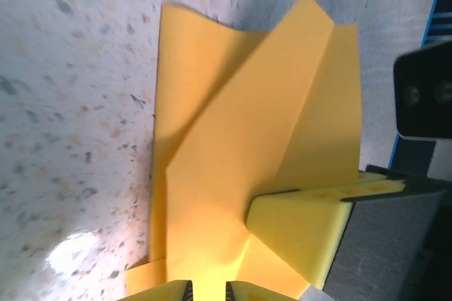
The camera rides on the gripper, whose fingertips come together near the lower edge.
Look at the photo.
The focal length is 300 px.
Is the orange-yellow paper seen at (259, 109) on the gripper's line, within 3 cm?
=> no
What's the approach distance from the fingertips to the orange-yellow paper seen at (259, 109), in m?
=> 0.056
